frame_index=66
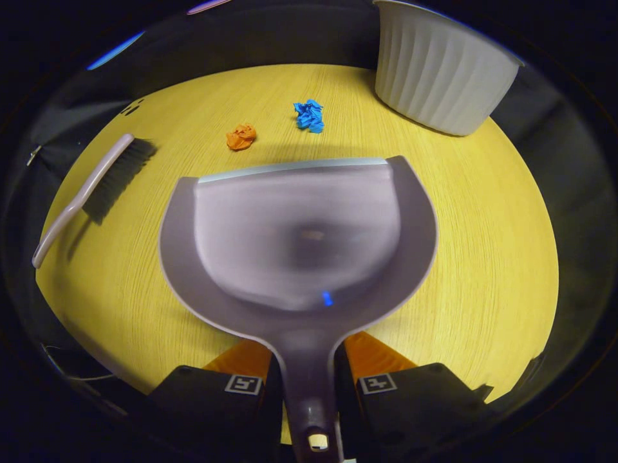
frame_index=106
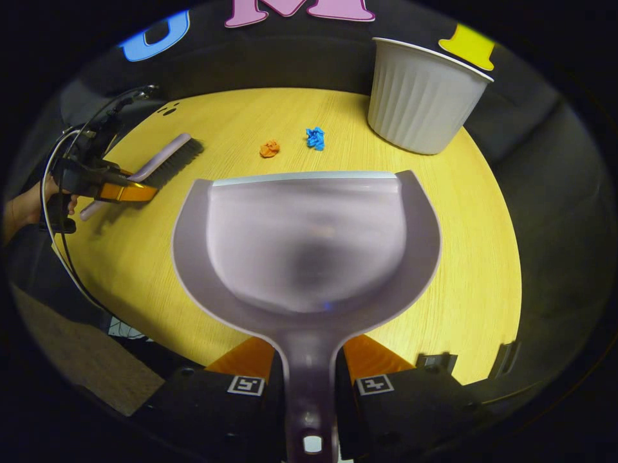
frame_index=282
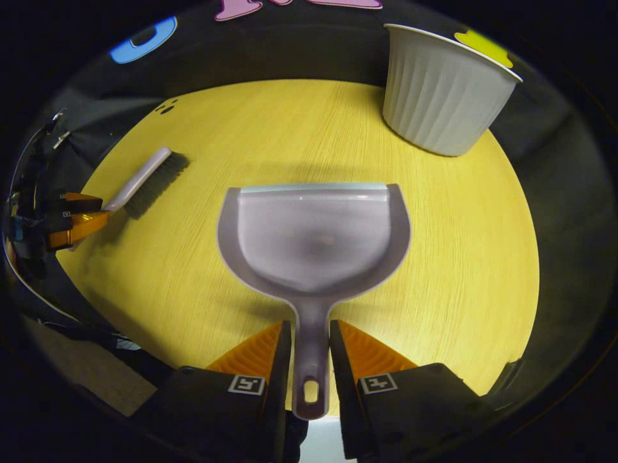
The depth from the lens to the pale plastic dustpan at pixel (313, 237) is 195 mm.
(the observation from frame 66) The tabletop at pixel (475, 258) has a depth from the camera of 157 mm.
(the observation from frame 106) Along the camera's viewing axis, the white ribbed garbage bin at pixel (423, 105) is 225 mm out.
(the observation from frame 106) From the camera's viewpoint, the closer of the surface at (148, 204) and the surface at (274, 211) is the surface at (274, 211).
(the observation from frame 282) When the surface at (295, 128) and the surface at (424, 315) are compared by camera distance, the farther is the surface at (295, 128).
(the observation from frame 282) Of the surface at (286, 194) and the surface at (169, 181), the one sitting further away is the surface at (169, 181).
